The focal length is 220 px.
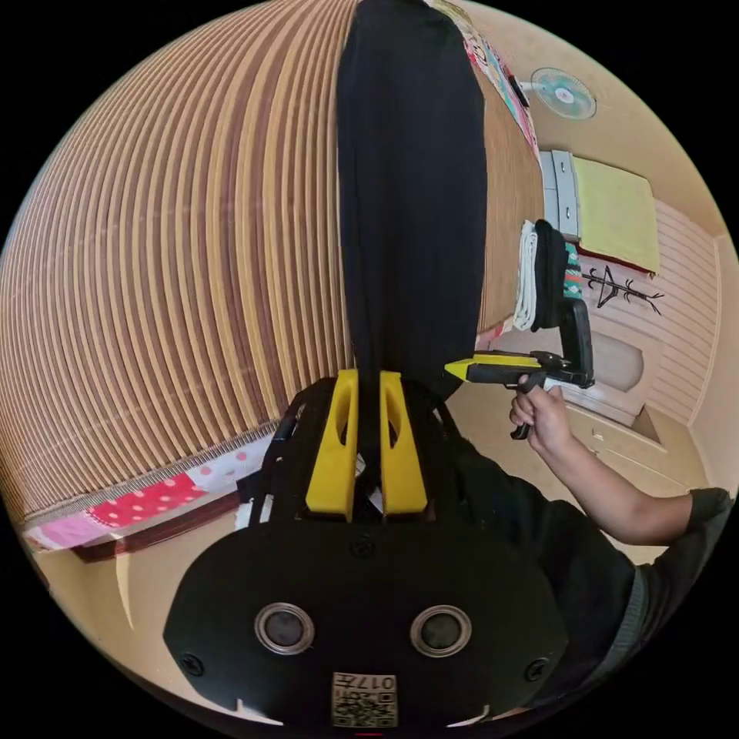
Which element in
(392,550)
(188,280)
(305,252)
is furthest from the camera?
(305,252)

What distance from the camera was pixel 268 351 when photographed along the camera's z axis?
6.27 inches

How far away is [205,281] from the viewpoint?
0.11 metres

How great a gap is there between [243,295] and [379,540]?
0.16 m

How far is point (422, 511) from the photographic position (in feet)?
0.20

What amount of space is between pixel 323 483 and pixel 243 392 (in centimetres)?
12.6

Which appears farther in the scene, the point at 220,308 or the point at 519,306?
the point at 519,306

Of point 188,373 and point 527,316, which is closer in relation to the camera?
point 188,373

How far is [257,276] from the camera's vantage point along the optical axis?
0.14 meters

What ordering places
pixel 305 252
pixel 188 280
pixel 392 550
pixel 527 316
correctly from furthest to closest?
pixel 527 316, pixel 305 252, pixel 188 280, pixel 392 550

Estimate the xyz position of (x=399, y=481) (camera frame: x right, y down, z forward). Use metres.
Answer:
(0.009, 0.036, 0.068)

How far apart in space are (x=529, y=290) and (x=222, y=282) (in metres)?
0.77

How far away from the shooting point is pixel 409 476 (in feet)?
0.23

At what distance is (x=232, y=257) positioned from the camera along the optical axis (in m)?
0.12

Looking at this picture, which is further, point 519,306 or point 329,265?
point 519,306

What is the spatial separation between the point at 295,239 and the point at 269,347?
0.09 meters

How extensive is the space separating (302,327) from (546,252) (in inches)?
28.82

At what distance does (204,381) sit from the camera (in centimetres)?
13.1

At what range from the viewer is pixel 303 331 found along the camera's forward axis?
174 millimetres

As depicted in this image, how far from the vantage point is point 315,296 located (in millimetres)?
170

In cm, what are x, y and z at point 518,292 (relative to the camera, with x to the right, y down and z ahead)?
(47.6, -27.0, 57.4)

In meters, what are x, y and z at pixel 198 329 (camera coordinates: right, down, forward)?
(-0.120, -0.032, 0.119)

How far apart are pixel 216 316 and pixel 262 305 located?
36mm
